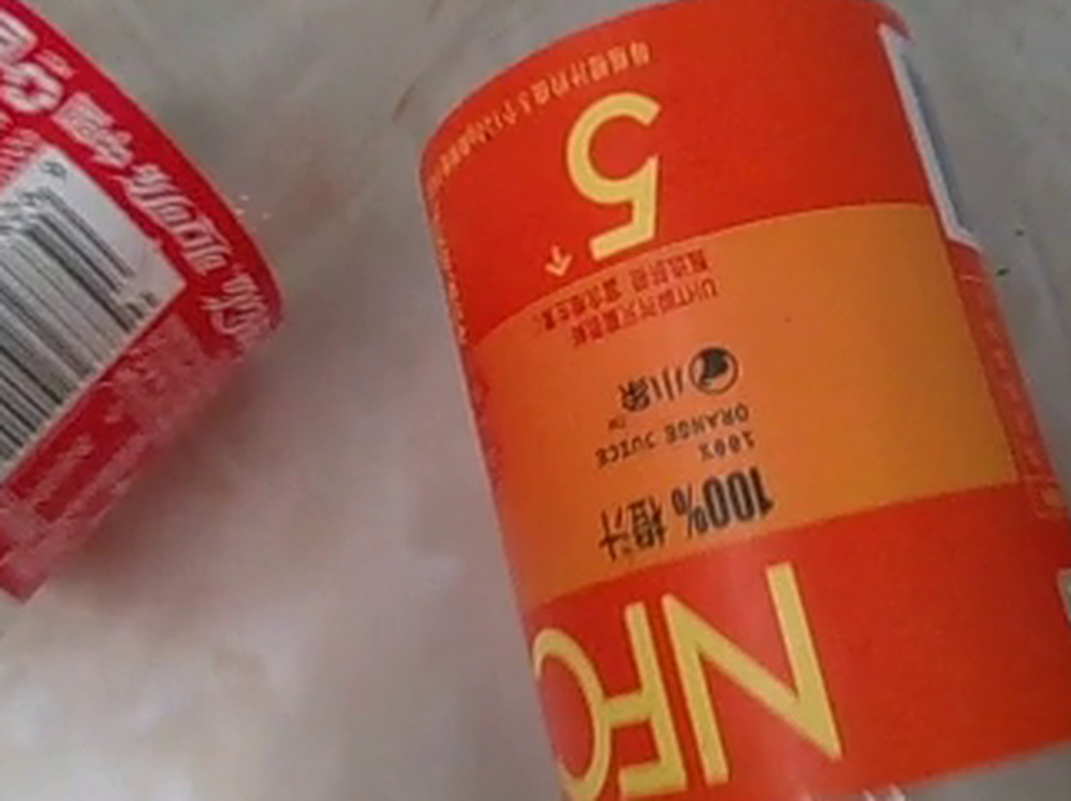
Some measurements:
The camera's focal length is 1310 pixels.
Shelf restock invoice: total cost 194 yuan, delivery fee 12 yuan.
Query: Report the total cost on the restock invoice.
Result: The total cost is 194 yuan.
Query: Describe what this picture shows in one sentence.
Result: Two containers with red and orange labels, one marked NFC and the other showing a barcode, lie on a pale, marbled surface.
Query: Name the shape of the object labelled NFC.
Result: Cylindrical
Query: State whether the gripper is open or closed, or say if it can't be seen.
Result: No gripper clearly visible
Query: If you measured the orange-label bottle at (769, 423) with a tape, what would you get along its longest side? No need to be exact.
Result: Estimated 7 cm.
